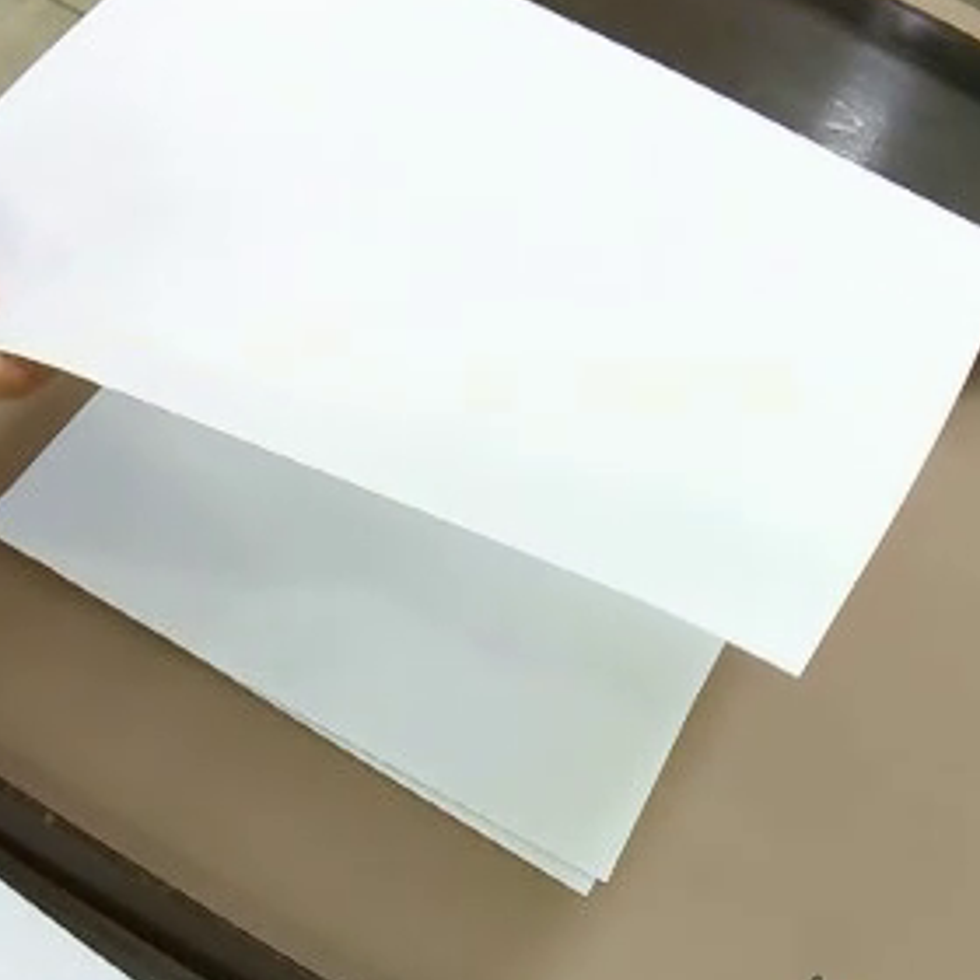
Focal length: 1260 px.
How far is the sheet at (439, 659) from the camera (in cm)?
53.8
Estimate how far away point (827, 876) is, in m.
0.494
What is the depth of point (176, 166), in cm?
38.1
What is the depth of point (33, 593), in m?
0.508
